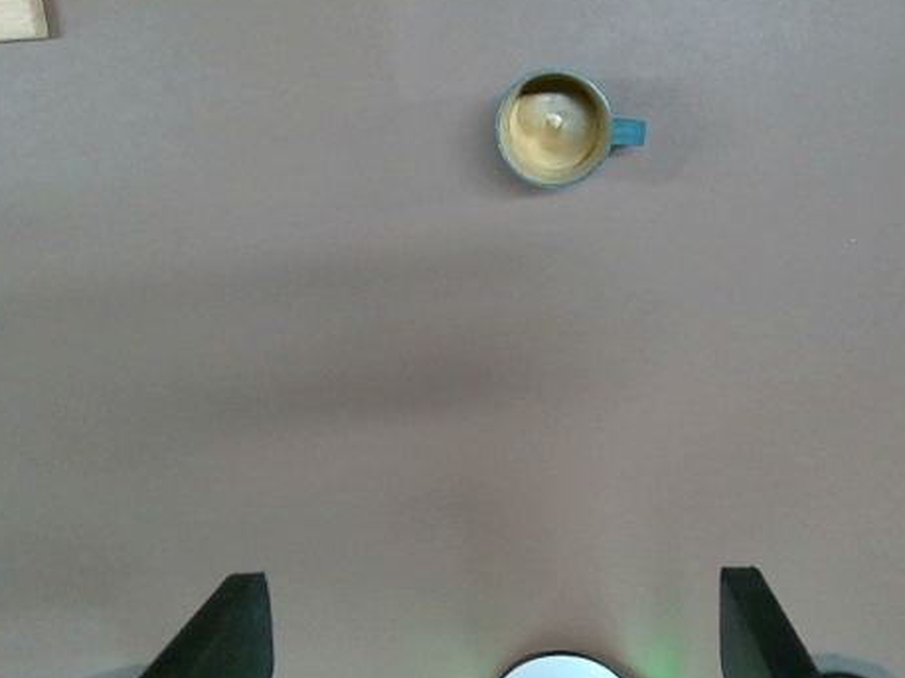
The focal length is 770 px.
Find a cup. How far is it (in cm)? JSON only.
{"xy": [556, 125], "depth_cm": 61.7}
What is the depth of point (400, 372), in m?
0.685
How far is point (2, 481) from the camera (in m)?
0.725
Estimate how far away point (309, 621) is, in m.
0.756
